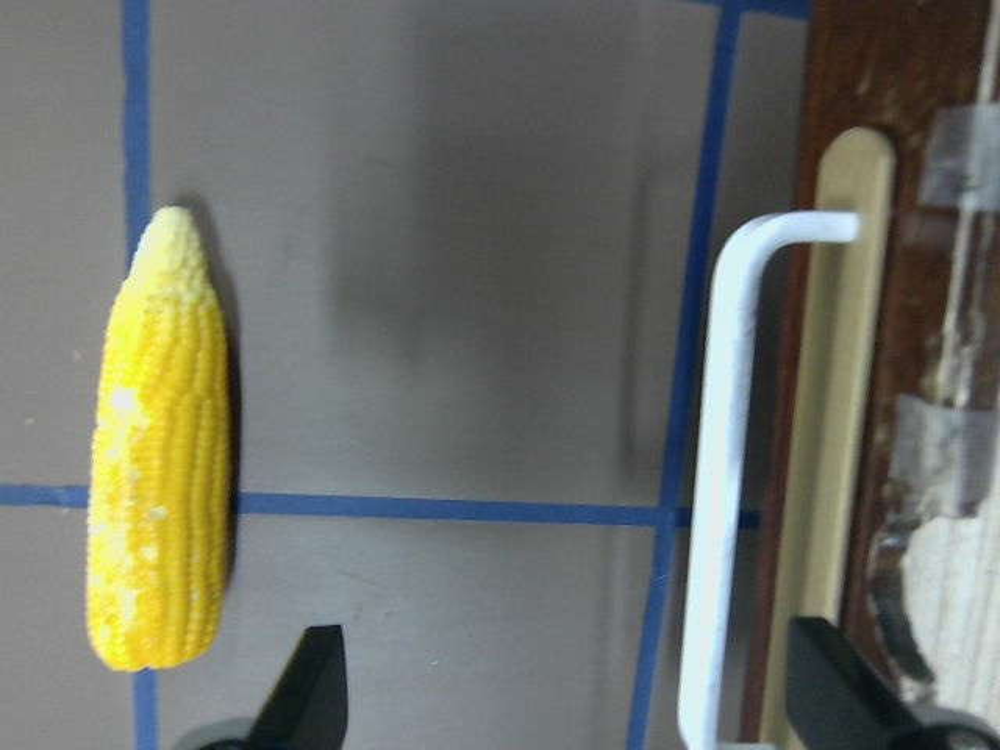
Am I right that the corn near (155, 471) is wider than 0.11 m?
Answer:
no
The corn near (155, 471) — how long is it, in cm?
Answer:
18.5 cm
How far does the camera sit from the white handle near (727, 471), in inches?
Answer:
7.6 in
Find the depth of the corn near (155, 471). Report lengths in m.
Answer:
0.274 m
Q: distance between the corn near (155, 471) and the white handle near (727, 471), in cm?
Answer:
20.8 cm
